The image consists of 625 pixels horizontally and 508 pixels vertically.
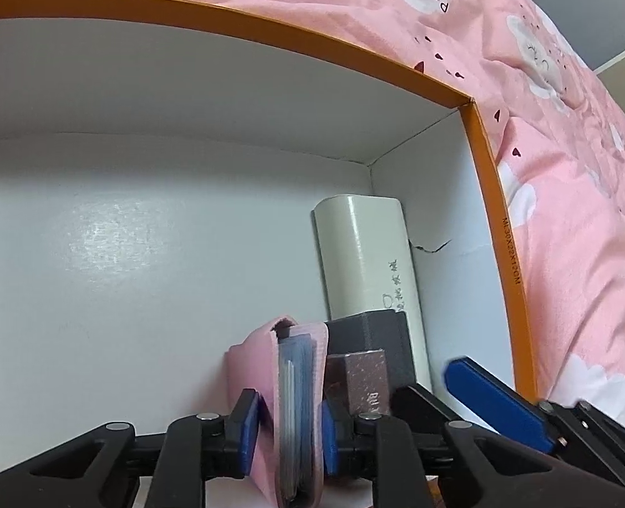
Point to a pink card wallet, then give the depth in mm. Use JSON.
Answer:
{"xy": [295, 402], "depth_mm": 122}

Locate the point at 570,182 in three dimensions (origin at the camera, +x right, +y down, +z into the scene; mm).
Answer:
(301, -91, 411)

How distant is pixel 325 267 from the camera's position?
0.287 metres

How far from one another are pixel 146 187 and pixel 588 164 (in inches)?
32.12

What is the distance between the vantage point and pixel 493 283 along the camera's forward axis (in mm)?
242

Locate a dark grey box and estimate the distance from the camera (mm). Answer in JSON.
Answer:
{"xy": [373, 336], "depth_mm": 202}

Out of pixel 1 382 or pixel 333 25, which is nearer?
pixel 1 382

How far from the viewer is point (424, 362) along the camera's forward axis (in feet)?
0.912

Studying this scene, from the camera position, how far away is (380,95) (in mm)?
242

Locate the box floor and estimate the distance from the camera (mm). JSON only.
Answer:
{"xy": [123, 264], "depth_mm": 218}

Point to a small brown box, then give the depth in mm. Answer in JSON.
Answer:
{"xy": [365, 383], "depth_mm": 178}

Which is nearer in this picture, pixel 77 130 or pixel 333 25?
pixel 77 130

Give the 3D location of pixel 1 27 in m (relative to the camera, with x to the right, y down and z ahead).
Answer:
(-0.128, -0.102, 0.119)

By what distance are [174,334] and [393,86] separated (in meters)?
0.195

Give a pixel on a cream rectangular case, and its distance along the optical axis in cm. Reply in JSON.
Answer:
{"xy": [367, 258], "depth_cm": 27.7}

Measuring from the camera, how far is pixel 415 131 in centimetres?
29.1

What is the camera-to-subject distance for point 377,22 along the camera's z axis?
350 mm

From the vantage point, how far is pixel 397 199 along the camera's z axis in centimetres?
31.3

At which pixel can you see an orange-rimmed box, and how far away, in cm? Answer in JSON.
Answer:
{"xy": [201, 17], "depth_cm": 15.8}

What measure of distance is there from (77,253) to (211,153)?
110 millimetres

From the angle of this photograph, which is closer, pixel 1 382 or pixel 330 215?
pixel 1 382

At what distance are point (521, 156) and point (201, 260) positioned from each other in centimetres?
37.1

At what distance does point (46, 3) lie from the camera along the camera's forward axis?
0.119 metres
